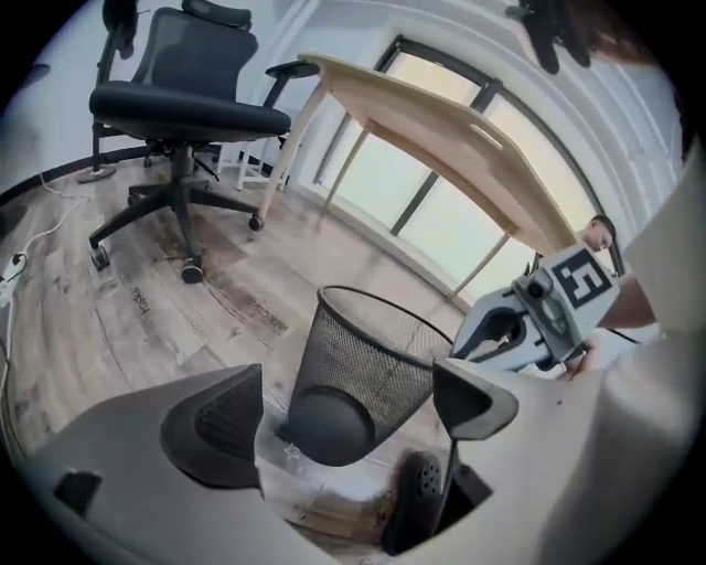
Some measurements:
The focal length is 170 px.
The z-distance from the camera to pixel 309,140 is 112.5 centimetres.
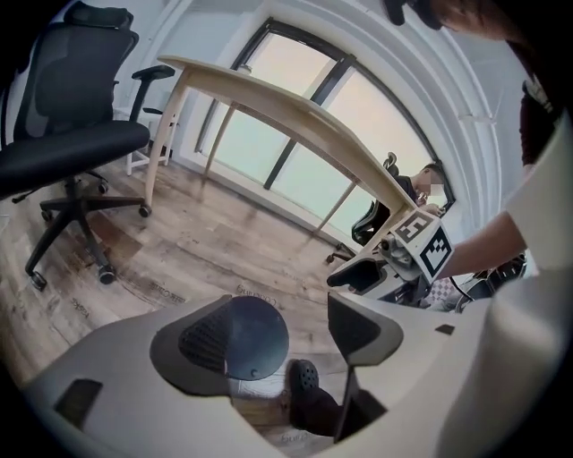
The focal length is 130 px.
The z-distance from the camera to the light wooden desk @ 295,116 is 36.4 centimetres.
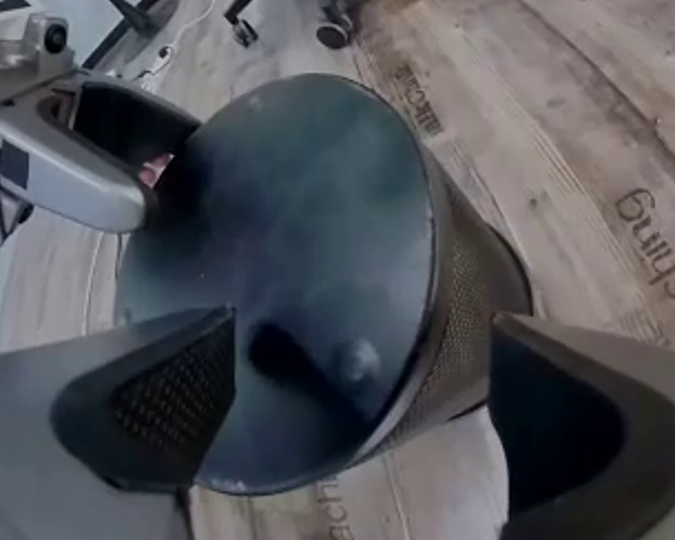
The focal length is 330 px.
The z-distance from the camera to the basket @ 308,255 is 11.1 centimetres.
